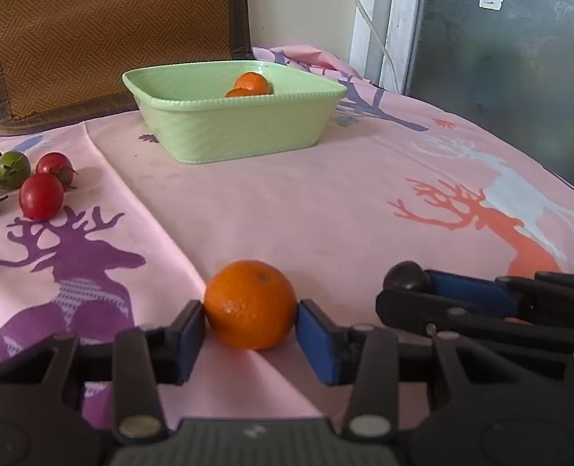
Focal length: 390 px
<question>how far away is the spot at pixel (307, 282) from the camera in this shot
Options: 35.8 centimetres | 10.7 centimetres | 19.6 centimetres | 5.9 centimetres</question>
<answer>19.6 centimetres</answer>
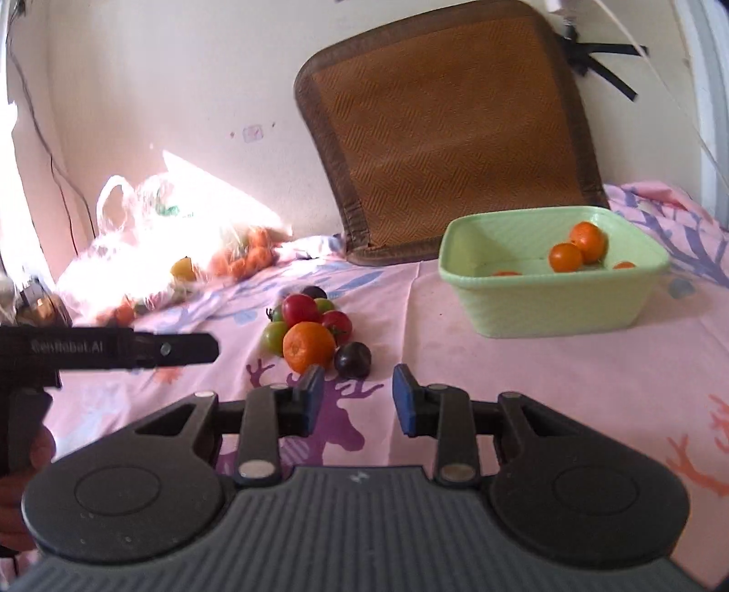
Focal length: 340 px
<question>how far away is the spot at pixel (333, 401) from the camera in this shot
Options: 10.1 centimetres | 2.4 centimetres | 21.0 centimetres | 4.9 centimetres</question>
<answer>21.0 centimetres</answer>
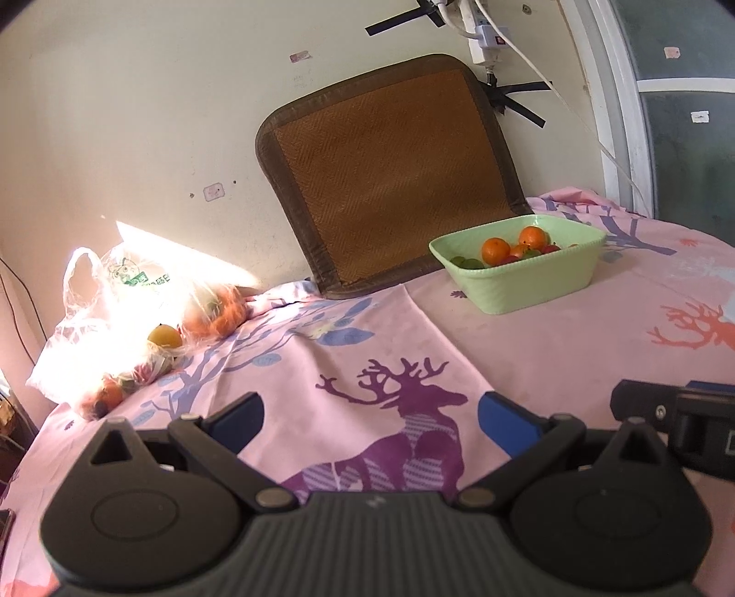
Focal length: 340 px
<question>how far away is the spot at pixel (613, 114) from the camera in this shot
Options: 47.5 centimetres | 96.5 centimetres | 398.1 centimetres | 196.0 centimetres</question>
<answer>47.5 centimetres</answer>
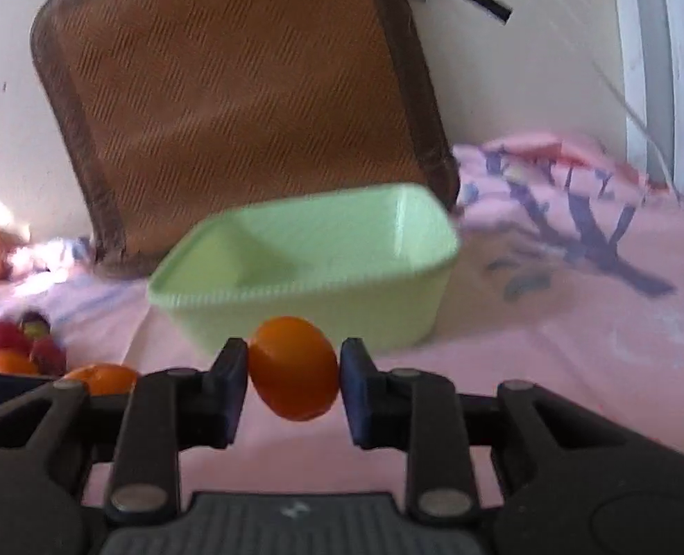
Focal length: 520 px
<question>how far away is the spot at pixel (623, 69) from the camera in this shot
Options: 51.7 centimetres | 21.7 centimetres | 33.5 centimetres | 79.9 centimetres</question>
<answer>51.7 centimetres</answer>
